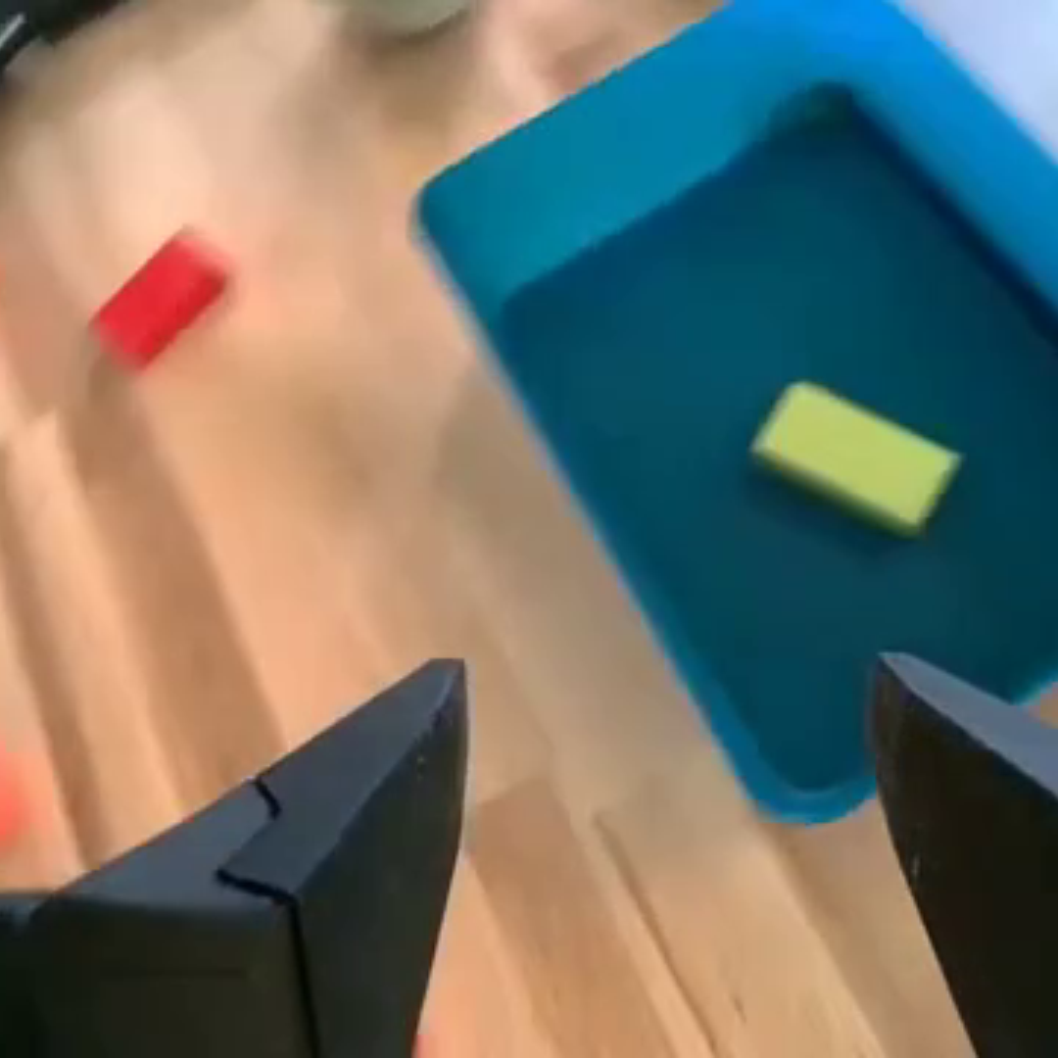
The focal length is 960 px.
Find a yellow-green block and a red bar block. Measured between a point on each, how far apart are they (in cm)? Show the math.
Yellow-green block: at (841, 451), depth: about 32.8 cm
Red bar block: at (174, 289), depth: about 41.3 cm
Gap across the image: about 27.7 cm
Depth gap = 41.3 - 32.8 = 8.5 cm
Straight-line distance = sqrt(gap across the image^2 + depth gap^2) = sqrt(27.7^2 + 8.5^2) = 29.0 cm
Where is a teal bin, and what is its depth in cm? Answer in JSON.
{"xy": [777, 218], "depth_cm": 38.1}
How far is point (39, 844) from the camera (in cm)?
35.3
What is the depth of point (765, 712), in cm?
32.3
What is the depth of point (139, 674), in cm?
36.8
